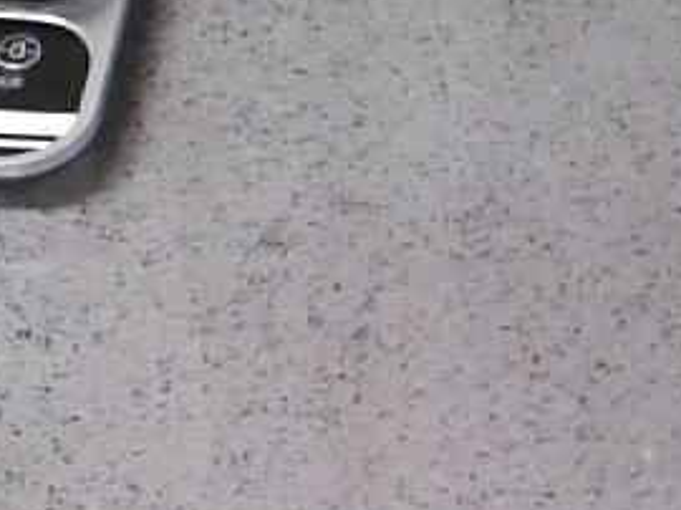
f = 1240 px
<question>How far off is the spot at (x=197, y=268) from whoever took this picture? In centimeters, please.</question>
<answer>About 30.8 centimeters.</answer>
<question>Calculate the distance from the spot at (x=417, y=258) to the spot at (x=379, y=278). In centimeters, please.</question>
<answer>About 1.1 centimeters.</answer>
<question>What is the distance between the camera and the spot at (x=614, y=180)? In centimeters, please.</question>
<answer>About 32.5 centimeters.</answer>
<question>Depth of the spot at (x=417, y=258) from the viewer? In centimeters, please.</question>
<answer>About 30.9 centimeters.</answer>
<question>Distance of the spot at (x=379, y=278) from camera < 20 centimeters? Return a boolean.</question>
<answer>False</answer>
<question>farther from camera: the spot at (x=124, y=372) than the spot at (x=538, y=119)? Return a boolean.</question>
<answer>False</answer>
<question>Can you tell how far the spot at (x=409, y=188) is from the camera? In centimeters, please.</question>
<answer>About 32.3 centimeters.</answer>
